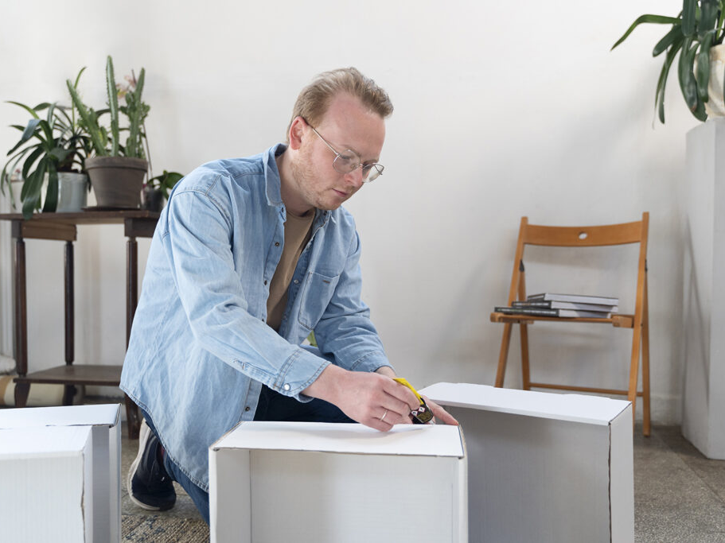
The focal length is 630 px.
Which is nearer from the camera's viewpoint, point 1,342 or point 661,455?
point 661,455

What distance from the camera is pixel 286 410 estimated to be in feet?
4.12

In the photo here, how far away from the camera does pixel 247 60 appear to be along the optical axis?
2.44 m

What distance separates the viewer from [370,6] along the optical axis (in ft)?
7.82

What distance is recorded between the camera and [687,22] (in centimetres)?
181

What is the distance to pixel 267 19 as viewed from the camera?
243 centimetres

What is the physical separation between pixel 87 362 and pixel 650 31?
2.44m

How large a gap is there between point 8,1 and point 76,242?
101 cm

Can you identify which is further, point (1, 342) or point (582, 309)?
point (1, 342)

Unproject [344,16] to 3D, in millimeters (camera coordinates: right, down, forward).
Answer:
(-70, -968, 2396)

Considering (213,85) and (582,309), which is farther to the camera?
(213,85)

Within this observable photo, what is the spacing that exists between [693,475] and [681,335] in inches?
25.8

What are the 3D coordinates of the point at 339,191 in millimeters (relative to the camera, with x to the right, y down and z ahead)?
(-41, -141, 1117)

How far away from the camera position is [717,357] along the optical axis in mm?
1890

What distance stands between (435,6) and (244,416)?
1833mm

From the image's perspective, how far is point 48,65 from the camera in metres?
2.49

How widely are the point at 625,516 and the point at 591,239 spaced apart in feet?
4.29

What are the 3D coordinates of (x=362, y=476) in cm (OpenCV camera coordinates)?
(0, 29, 89)

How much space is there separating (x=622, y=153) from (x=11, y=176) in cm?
231

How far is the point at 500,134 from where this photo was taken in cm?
234

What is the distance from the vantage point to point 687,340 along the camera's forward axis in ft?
6.97
